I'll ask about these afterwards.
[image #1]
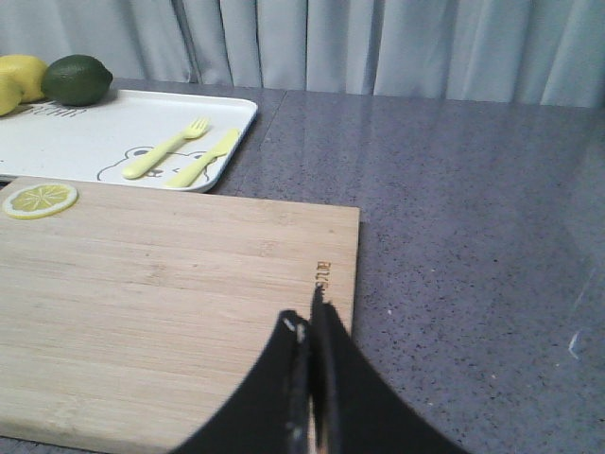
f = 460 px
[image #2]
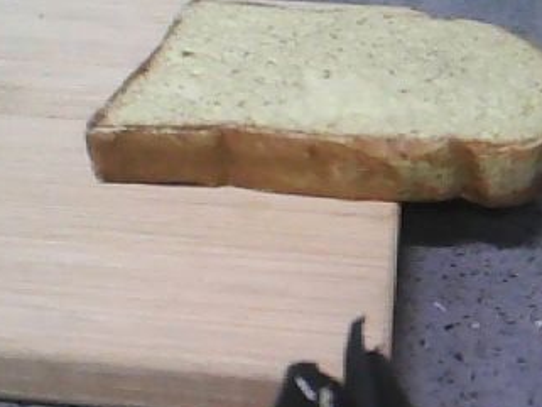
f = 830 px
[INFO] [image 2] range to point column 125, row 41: 0.35 meters
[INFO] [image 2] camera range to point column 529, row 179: 0.24 meters
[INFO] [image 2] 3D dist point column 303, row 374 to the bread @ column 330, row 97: 0.17 meters
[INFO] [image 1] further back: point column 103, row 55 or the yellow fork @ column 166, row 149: Point column 103, row 55
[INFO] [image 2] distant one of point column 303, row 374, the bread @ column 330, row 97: The bread @ column 330, row 97
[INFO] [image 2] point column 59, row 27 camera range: 0.36 meters
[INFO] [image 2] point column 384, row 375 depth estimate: 0.11 meters
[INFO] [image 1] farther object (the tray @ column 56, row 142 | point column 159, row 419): The tray @ column 56, row 142
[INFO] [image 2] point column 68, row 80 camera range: 0.32 meters
